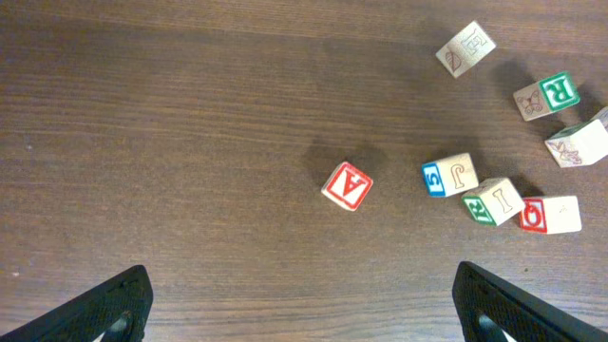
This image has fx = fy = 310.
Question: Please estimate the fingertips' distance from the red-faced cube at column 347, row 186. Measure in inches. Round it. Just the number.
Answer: 6

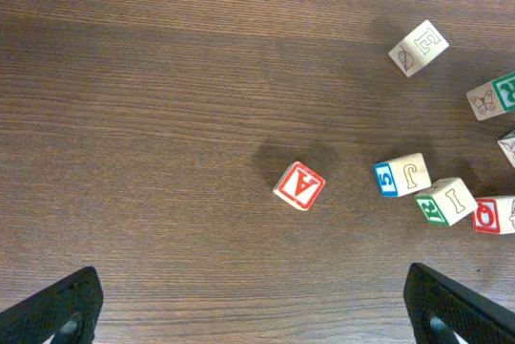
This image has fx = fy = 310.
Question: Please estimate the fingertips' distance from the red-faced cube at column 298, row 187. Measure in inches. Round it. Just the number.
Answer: 6

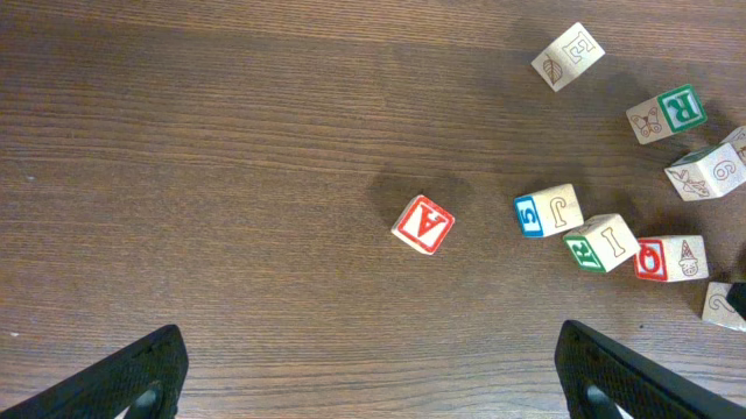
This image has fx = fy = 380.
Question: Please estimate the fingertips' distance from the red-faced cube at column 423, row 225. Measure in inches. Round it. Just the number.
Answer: 6

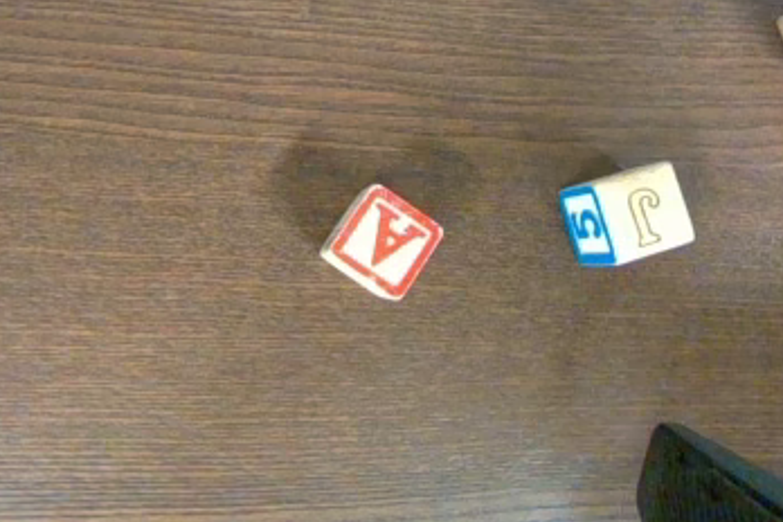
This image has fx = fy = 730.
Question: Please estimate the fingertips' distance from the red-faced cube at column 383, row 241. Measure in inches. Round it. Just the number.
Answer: 6

